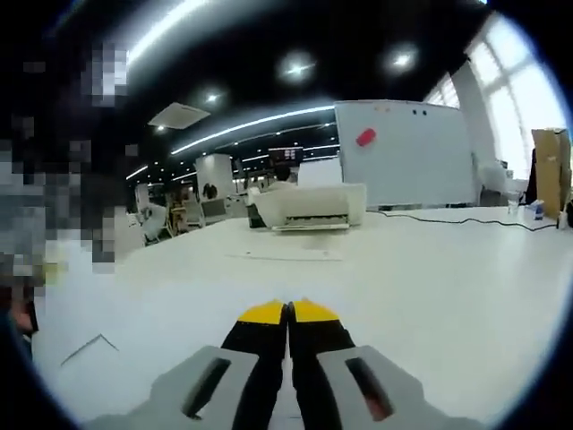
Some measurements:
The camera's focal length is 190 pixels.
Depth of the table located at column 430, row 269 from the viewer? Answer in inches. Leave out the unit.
10.1
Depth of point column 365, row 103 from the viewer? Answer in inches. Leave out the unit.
32.1
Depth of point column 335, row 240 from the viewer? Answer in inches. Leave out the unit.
20.3
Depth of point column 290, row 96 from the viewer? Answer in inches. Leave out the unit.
117.1
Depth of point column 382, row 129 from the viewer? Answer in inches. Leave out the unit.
32.2
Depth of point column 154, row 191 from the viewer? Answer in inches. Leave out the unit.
169.9
